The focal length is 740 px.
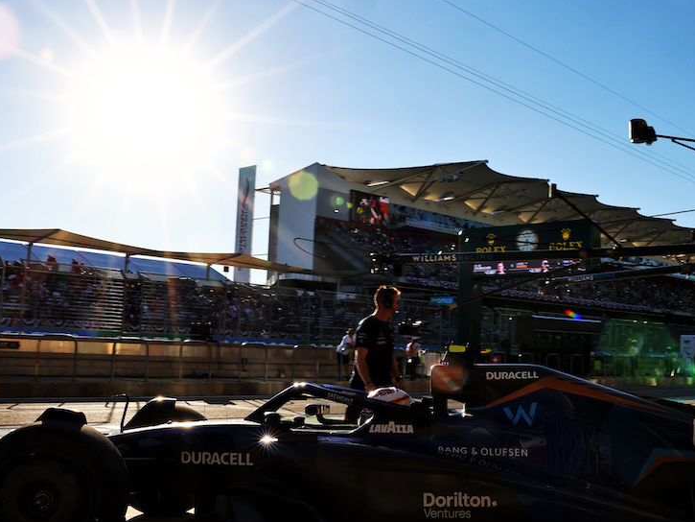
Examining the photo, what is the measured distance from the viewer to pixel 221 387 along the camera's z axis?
18.6 m

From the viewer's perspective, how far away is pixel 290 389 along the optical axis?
4.94 m

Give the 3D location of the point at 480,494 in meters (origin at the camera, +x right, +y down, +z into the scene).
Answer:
(0.70, 1.21, 3.86)

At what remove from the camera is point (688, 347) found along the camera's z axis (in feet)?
140

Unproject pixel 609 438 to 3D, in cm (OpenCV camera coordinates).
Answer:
(148, 100, 411)

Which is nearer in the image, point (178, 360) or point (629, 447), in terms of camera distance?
point (629, 447)

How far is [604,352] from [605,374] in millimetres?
1299

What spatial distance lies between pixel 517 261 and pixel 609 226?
38970mm

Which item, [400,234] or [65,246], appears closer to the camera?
[65,246]

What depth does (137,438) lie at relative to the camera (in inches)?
178

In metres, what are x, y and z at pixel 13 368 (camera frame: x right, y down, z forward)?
(-7.15, 2.32, 16.79)

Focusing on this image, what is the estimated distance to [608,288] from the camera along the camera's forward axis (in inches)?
2196

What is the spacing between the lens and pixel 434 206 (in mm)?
54236

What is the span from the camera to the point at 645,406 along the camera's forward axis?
13.9 ft

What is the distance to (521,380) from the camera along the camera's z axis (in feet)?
14.2

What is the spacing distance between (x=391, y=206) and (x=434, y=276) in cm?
651

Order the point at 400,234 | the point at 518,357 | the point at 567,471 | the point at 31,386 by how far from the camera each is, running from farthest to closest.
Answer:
1. the point at 400,234
2. the point at 518,357
3. the point at 31,386
4. the point at 567,471

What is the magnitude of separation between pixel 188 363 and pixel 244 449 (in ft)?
50.2

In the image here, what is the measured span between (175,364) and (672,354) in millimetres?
31904

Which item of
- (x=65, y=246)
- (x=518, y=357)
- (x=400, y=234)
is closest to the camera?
(x=65, y=246)

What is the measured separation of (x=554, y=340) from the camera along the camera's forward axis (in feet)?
108

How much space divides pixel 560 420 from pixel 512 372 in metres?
0.38

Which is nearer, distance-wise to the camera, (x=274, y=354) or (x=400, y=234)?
(x=274, y=354)
